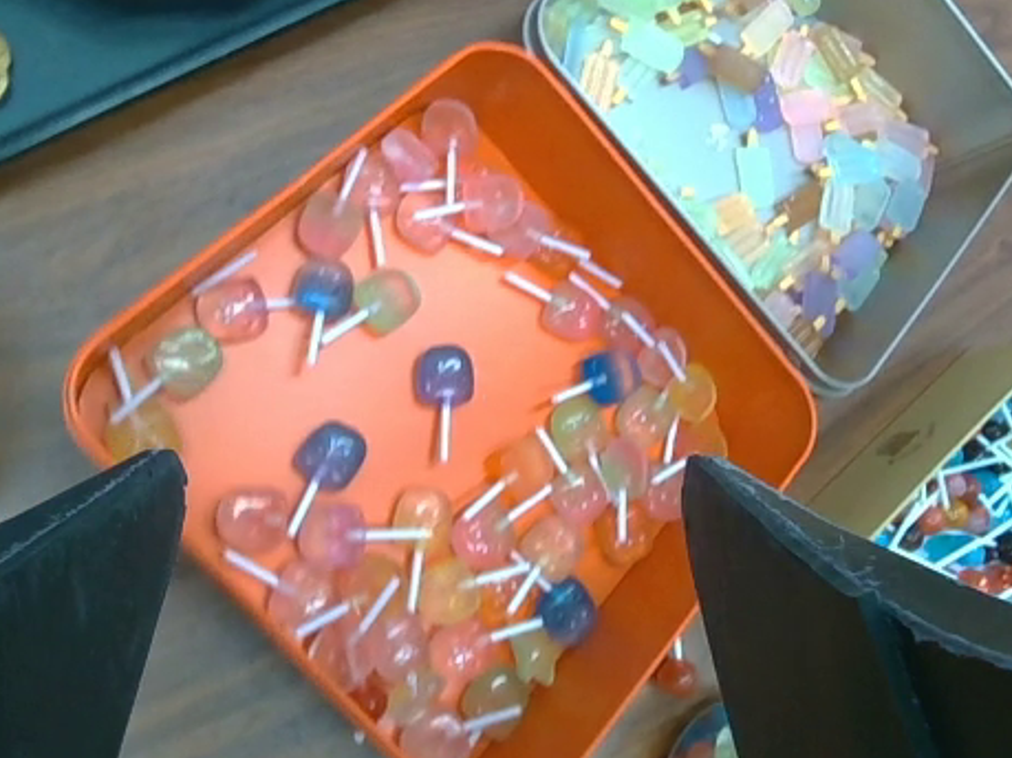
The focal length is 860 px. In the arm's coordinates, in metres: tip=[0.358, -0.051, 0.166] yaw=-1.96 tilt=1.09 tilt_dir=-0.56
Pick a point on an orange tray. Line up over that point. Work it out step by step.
Orange tray: pixel (241, 428)
Going straight down, the gripper lands at: (305, 497)
Gap right in the picture ≈ -0.022 m
Gap up in the picture ≈ 0.022 m
Picture right, in the arm's axes = (cos(yaw), sin(yaw)) = (cos(-1.96), sin(-1.96)) = (-0.379, -0.925)
Picture up, in the arm's axes = (-sin(yaw), cos(yaw)) = (0.925, -0.379)
Move = gap right × picture right + gap up × picture up = -0.022 × (-0.379, -0.925) + 0.022 × (0.925, -0.379) = (0.029, 0.012) m
New position = tip + move = (0.358, -0.051) + (0.029, 0.012) = (0.387, -0.039) m
Distance to move = √(0.029² + 0.012²) = 0.031 m
Lined up already (within 0.02 m)? 0.031 ≥ 0.02, so no
